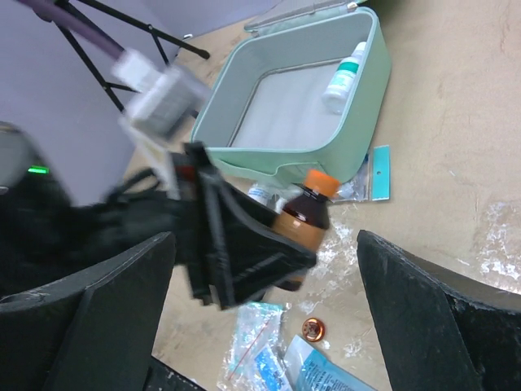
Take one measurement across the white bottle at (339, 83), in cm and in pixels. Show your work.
Actual size ≈ 8.8 cm
Opposite edges: (329, 110), (353, 51)
Size in the image = √((353 − 329)² + (110 − 51)²) = 64 px
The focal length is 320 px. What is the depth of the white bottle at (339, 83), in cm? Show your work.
Distance from the camera = focal length × actual size / size in the image = 320 × 8.8 / 64 = 44.0 cm
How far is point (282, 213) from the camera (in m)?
0.266
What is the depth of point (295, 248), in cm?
24.1
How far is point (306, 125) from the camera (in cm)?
48.2
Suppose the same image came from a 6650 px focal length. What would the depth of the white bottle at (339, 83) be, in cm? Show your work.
Distance from the camera = focal length × actual size / size in the image = 6650 × 8.8 / 64 = 914.4 cm
